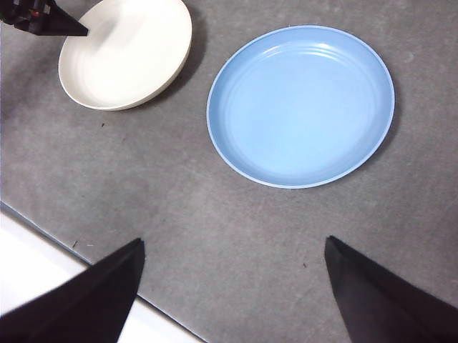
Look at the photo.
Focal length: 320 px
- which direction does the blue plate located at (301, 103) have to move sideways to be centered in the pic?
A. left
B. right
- A
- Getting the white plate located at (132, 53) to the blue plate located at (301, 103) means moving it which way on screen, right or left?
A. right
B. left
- A
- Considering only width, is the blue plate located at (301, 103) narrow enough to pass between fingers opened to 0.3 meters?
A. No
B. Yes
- B
